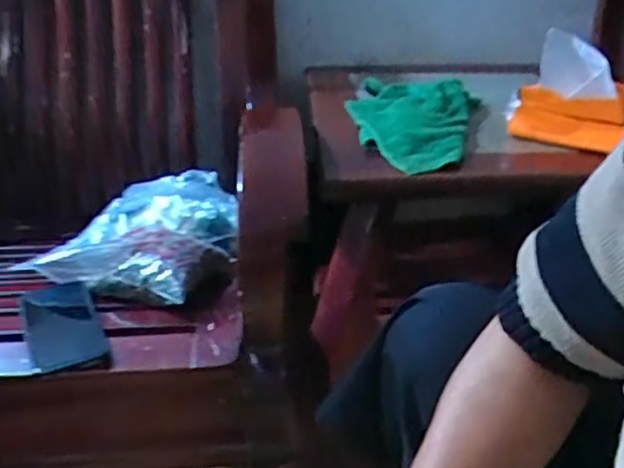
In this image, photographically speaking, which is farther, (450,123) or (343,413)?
(450,123)

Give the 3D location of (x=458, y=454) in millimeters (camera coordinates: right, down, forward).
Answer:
(90, 135, 408)

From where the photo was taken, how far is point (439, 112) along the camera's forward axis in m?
0.858

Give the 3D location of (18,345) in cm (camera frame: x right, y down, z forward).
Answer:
(-33.3, 12.7, 77.9)

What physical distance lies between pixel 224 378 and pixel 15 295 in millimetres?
316

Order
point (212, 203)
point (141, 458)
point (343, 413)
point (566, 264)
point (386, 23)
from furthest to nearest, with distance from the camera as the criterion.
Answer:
point (386, 23)
point (212, 203)
point (141, 458)
point (343, 413)
point (566, 264)

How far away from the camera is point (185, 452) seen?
2.715 ft

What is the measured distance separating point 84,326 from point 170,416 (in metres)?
0.148

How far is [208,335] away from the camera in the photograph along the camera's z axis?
78.7 centimetres

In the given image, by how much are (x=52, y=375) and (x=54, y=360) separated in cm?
1.7

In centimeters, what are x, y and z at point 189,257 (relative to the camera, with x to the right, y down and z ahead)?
(-15.5, 3.0, 85.9)

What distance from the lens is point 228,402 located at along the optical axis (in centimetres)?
78.5

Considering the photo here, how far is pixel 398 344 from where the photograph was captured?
1.740 feet

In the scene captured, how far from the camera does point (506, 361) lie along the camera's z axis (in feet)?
1.372

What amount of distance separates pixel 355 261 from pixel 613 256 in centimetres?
48.3

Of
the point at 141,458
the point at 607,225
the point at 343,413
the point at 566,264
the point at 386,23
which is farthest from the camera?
the point at 386,23

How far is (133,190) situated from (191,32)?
10.20 inches

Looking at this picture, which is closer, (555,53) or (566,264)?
(566,264)

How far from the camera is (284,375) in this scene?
79.9cm

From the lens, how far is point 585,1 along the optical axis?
1.256m

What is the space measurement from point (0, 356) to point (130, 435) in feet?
0.581

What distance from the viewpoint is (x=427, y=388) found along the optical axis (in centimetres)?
52.9

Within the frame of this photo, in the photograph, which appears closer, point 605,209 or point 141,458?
point 605,209
